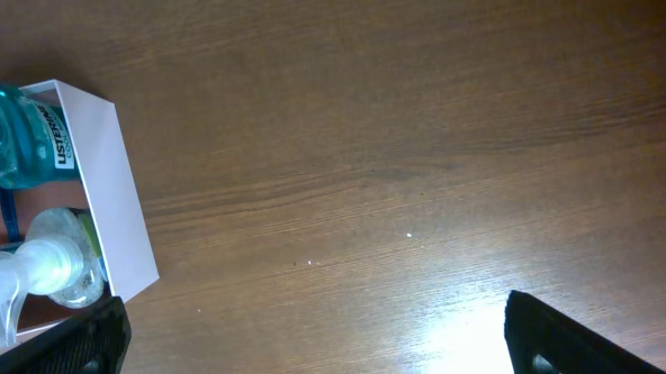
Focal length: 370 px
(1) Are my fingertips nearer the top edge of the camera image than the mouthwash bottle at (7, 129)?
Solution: nope
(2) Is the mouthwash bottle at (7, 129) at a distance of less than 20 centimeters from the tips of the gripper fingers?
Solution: nope
